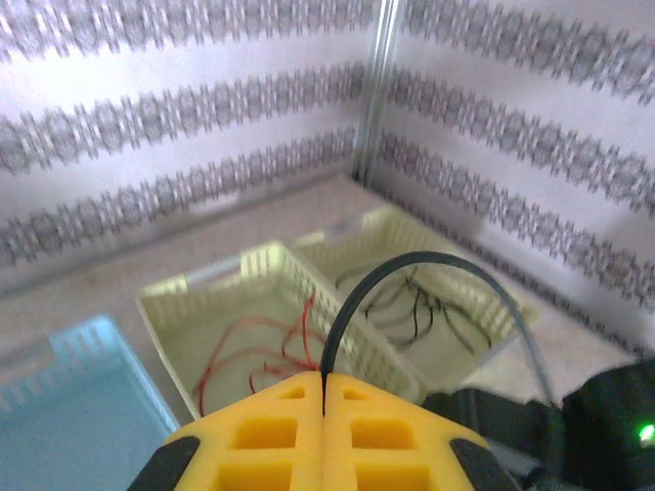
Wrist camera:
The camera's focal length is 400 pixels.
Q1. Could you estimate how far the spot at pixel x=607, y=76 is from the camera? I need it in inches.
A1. 21.2

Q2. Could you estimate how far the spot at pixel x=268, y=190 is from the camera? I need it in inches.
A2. 32.1

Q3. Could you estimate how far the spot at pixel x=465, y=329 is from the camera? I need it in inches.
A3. 23.2

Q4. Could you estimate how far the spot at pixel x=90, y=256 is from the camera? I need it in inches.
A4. 25.0

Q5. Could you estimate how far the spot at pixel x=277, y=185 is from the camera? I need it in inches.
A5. 32.5

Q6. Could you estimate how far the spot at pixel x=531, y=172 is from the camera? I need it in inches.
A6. 26.2

